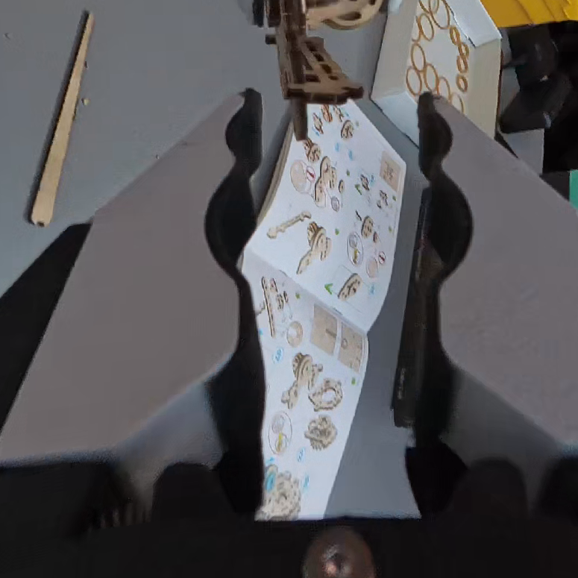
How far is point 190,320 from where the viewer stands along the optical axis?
0.269 ft

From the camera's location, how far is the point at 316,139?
39.9 cm

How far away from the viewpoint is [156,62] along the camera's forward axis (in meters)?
0.308

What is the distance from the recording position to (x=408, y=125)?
0.487m

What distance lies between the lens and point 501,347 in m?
0.075

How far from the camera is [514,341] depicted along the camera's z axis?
0.247ft

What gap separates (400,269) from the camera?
0.493m

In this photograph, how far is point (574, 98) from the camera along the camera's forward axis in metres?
2.427

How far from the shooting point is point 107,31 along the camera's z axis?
0.286 m
